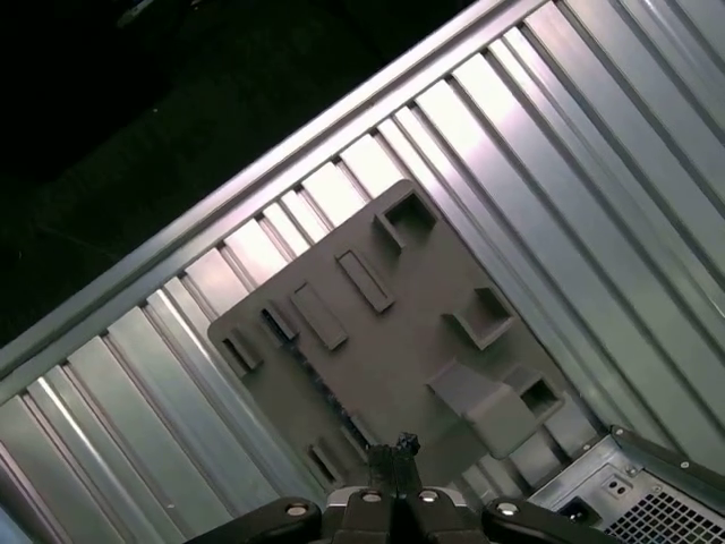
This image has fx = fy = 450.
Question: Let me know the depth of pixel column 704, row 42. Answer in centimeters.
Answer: about 38.1cm

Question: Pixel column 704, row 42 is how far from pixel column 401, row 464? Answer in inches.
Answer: about 17.7in

